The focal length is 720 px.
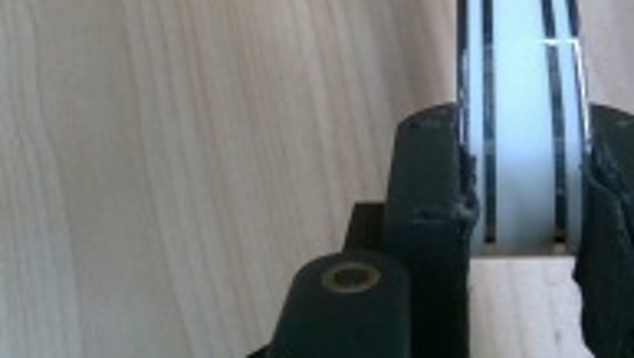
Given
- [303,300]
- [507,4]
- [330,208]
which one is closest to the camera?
[303,300]

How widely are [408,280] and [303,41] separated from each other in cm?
11.5

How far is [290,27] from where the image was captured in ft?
0.59

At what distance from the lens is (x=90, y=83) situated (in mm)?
184

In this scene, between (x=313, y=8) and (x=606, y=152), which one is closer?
(x=606, y=152)

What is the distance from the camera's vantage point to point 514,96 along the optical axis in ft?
0.31

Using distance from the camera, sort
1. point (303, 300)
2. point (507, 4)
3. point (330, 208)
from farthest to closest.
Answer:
point (330, 208) > point (507, 4) > point (303, 300)

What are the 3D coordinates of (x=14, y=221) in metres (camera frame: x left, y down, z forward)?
(0.068, 0.009, 0.182)

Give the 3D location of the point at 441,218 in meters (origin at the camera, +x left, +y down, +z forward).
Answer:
(-0.014, 0.004, 0.078)

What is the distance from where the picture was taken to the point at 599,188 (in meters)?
0.08

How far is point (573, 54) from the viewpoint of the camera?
93 mm

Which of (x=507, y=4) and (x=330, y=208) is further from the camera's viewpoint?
(x=330, y=208)

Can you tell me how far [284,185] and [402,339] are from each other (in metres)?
0.11

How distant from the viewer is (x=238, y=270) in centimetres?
17.4

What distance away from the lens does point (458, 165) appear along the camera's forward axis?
0.292 ft

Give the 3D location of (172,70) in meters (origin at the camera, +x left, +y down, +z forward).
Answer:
(0.034, -0.027, 0.182)

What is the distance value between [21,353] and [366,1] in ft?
0.37

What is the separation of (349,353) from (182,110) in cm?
12.6

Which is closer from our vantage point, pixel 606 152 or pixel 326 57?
pixel 606 152

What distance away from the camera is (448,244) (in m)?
0.08

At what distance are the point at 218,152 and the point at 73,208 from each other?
35 millimetres

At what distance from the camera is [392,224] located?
7.9cm

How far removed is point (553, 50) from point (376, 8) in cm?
9.0
